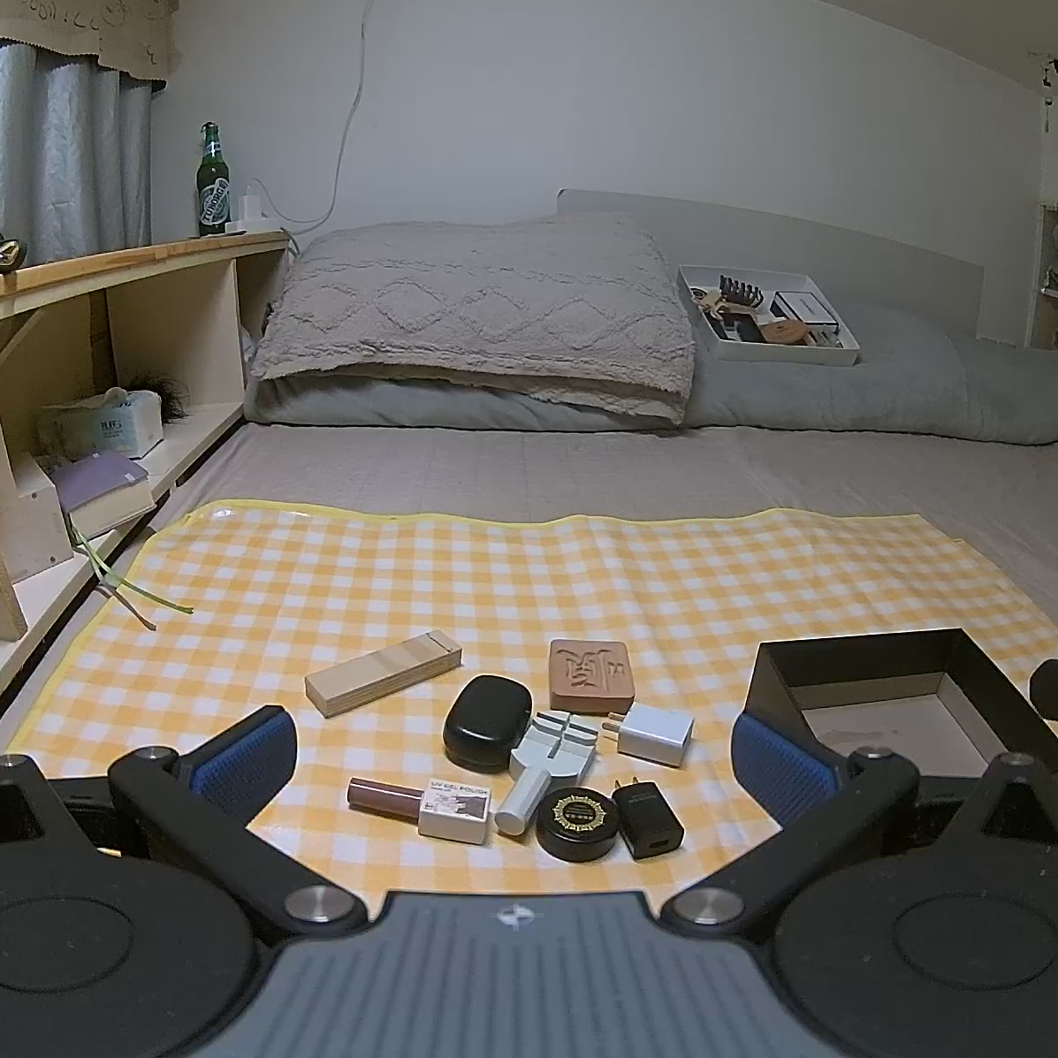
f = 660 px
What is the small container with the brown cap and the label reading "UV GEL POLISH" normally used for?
Painting fingernails or toenails.
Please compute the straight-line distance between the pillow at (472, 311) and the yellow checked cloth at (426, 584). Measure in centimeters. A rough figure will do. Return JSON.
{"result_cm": 54}
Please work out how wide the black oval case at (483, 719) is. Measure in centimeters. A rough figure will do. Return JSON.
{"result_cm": 5}
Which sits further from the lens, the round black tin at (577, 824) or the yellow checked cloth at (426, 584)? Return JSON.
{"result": "yellow checked cloth"}
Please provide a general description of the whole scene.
A yellow and white checked cloth is spread over a bed, with several small objects and an open black box placed on it. Bedding and a white tray of assorted items are at the back, and a wooden shelf unit holding a green glass bottle stands on the left. Two gripper fingers with blue pads extend into the foreground.
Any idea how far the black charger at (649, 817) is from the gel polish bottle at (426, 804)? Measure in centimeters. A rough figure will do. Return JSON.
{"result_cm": 13}
